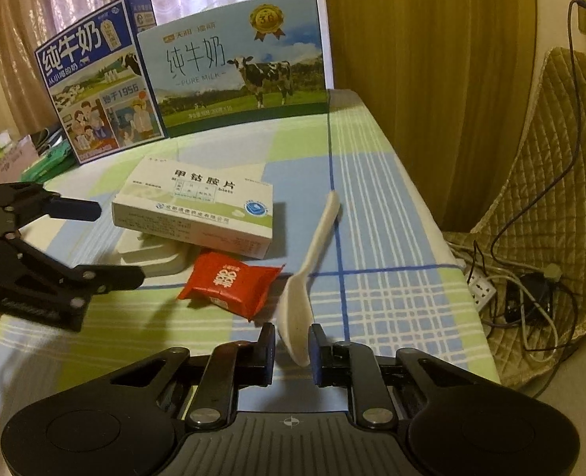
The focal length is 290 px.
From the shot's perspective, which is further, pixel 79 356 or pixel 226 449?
pixel 79 356

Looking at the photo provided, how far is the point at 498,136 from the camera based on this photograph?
1.921ft

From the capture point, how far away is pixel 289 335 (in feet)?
0.503

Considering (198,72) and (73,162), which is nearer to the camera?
(198,72)

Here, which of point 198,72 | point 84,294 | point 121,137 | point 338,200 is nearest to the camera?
point 84,294

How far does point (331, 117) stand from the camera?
0.426 meters

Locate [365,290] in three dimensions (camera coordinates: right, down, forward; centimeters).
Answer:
(5.0, 3.6, 19.7)

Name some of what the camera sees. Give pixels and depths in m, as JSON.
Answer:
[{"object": "red snack packet", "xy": [231, 281], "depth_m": 0.195}, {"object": "counter", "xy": [390, 224], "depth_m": 0.240}, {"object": "white spoon", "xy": [296, 309], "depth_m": 0.178}]

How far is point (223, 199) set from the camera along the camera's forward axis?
22.4 cm

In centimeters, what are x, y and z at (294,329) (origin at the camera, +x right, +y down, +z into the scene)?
(0.1, 5.0, 15.6)

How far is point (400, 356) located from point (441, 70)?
2.084ft

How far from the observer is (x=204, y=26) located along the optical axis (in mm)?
338

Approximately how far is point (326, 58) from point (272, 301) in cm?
48.6

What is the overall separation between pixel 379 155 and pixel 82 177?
0.497 m

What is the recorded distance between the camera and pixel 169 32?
33.8 centimetres

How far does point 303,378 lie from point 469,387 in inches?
4.50

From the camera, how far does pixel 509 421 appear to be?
4.2 cm

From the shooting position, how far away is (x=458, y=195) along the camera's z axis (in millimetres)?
713
